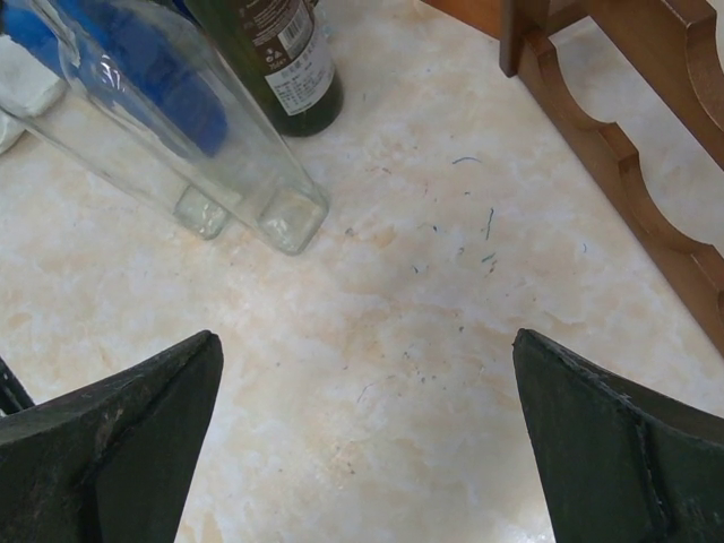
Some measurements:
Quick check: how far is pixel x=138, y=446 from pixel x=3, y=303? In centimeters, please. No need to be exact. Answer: ~43 cm.
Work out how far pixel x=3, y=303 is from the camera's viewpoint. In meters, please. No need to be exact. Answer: ~0.43 m.
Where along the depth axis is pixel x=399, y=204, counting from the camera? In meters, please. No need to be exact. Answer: ~0.37 m.
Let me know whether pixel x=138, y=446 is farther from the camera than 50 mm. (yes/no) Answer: Yes.
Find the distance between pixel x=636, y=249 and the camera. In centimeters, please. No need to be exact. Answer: ~32 cm.
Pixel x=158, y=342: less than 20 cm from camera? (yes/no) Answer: No.
